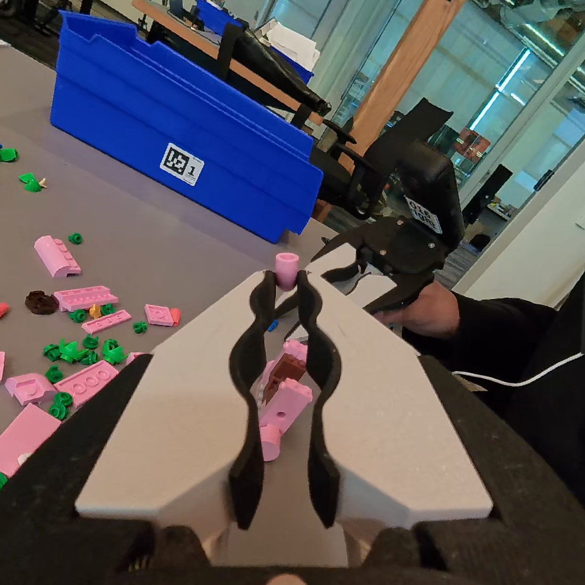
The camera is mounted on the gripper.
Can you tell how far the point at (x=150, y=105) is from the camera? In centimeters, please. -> 42.7 centimeters
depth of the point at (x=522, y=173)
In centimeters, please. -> 454.9 centimeters
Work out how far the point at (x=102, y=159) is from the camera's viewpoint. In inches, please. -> 17.5 inches
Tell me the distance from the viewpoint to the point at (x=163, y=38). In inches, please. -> 66.8 inches
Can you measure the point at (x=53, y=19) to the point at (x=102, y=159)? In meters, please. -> 4.455 meters
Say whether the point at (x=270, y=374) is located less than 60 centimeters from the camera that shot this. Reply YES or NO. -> YES
